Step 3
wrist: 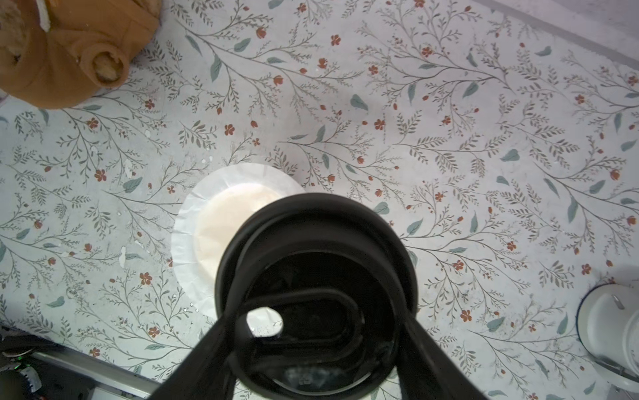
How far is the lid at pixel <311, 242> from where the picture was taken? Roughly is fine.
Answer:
8 cm from the camera.
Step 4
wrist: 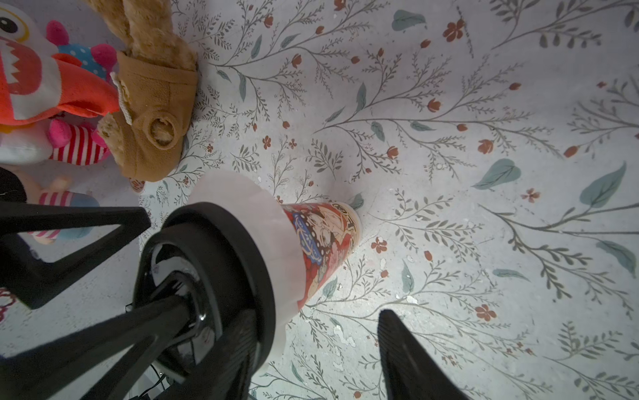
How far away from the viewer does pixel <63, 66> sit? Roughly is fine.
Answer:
Approximately 35 cm.
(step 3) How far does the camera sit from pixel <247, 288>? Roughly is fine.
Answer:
Its depth is about 8 cm.
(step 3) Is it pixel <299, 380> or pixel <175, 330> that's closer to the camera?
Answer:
Pixel <299, 380>, I think.
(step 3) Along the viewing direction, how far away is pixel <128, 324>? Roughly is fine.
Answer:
Estimated at 35 cm.
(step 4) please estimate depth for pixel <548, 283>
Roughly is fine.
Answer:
It's about 18 cm away.
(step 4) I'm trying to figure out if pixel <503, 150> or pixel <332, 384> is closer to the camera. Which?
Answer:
Closer: pixel <503, 150>
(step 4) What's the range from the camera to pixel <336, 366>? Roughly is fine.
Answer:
Somewhere near 28 cm.
